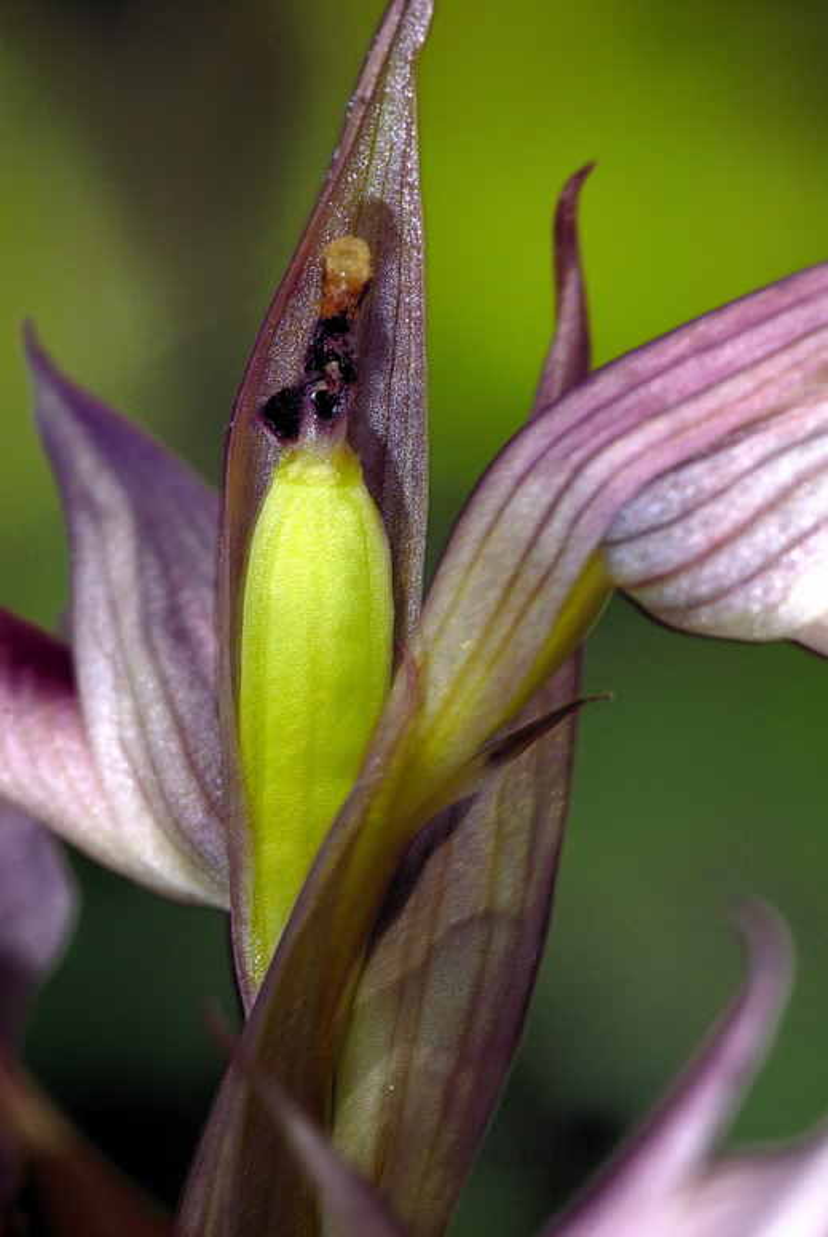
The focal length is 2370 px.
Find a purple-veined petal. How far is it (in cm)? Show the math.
Pixel: (139, 644)
Edge pixels: (34, 347), (173, 893)
Size in the image = sqrt((173 - 34)^2 + (893 - 347)^2) = 563 px
Physical size ≈ 2.1 cm
Distance from the camera = focal length * physical size / size in the image = 2370 * 2.1 / 563 = 8.8 cm
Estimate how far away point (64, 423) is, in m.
0.092
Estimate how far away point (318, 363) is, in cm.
8.0
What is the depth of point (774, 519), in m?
0.075
